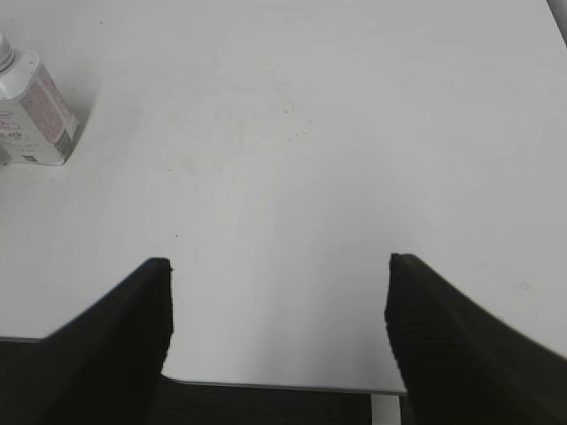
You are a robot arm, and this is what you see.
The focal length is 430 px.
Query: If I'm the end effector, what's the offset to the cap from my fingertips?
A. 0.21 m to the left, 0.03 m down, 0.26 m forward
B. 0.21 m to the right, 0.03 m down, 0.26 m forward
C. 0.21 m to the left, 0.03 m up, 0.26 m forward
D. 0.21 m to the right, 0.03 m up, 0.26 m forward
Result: C. 0.21 m to the left, 0.03 m up, 0.26 m forward
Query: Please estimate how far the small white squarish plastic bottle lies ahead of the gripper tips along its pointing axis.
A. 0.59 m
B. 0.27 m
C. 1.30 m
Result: B. 0.27 m
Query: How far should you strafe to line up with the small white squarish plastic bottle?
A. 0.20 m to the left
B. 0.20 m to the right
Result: A. 0.20 m to the left
